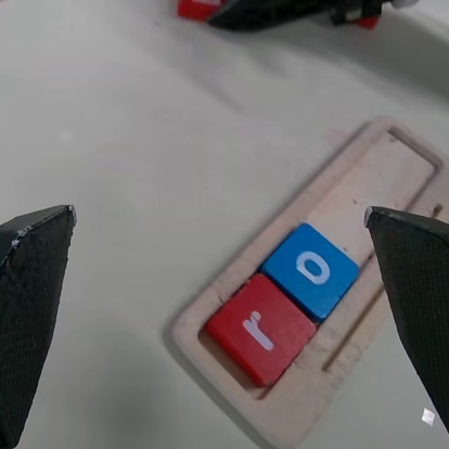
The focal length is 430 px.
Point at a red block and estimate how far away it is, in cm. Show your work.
Position in the image: (260, 329)
Edges: (231, 298), (291, 360)
Apparent span = sqrt((291 - 231)^2 + (360 - 298)^2) = 86 px
Actual span ≈ 3.1 cm
Depth = focal length * actual span / apparent span = 430 * 3.1 / 86 = 15.5 cm
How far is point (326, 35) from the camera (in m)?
0.255
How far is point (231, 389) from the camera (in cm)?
15.0
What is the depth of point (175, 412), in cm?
14.4
